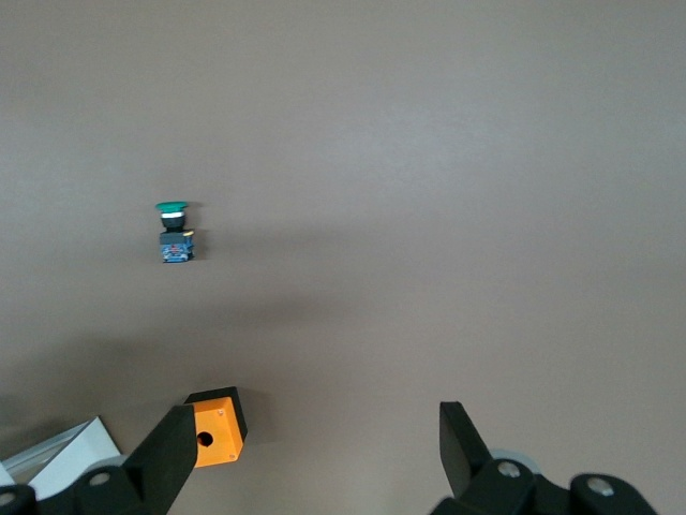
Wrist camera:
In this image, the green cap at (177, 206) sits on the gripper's left.
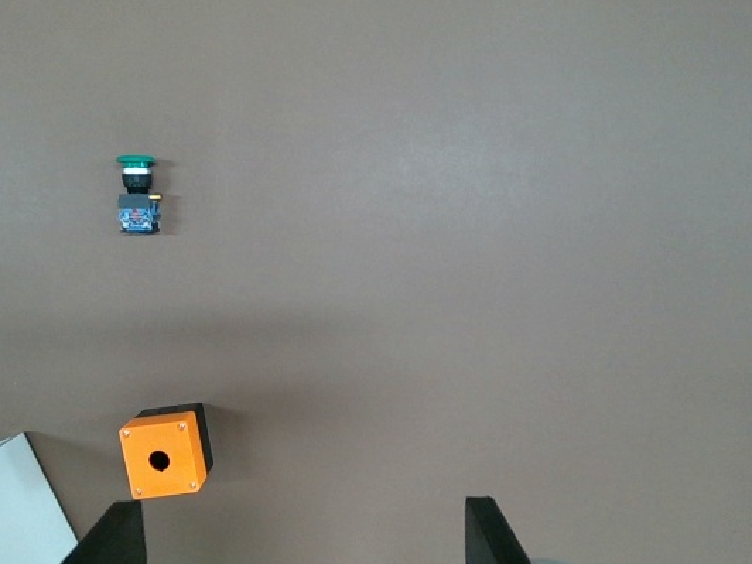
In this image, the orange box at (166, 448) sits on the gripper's left.
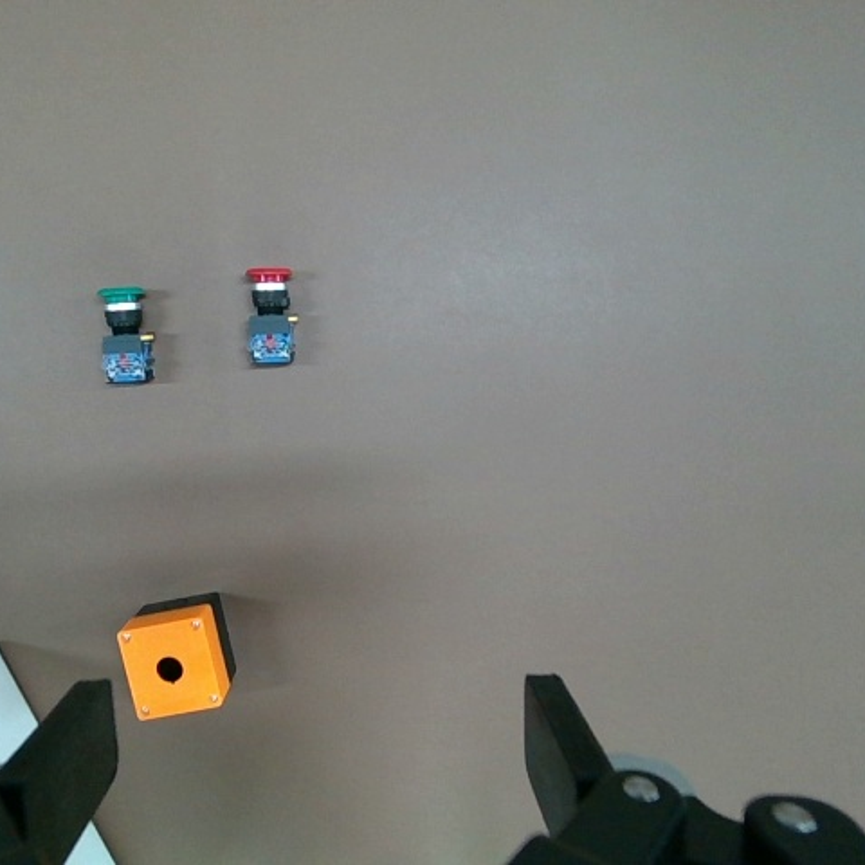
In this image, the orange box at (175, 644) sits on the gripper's left.
